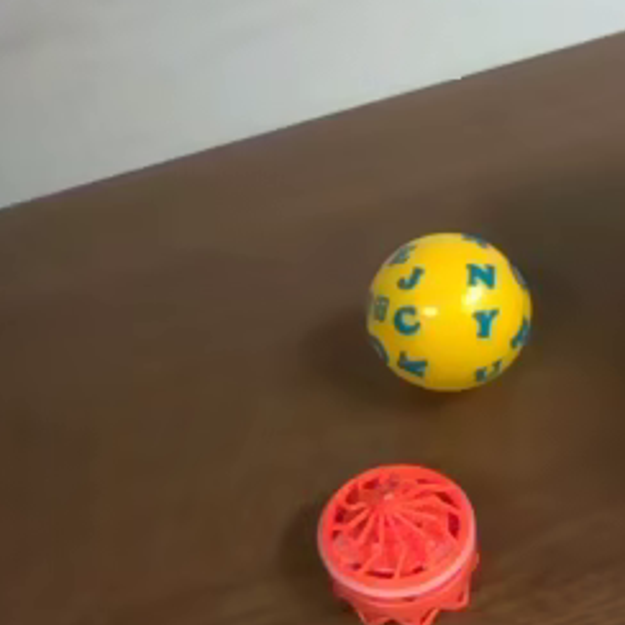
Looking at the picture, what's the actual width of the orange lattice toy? ~5.1 centimeters
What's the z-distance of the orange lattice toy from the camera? ~26.6 centimeters
